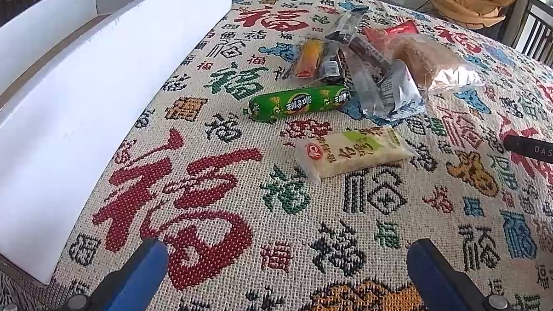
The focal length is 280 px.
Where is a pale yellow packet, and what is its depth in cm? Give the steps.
Position in the image: (353, 150)
Edge pixels: (348, 129), (359, 170)
Size in the image = √((359 − 348)² + (170 − 129)²) = 42 px
Real size ≈ 3.3 cm
Distance = focal length × real size ÷ size in the image = 280 × 3.3 ÷ 42 = 22.0 cm
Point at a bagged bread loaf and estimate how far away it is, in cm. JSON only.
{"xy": [429, 59], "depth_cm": 27.4}
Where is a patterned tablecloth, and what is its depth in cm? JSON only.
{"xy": [264, 211], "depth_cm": 18.5}
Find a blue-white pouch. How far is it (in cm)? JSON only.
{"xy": [392, 96], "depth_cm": 25.1}
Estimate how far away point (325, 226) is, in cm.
18.0
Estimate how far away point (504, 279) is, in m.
0.152
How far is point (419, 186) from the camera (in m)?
0.209
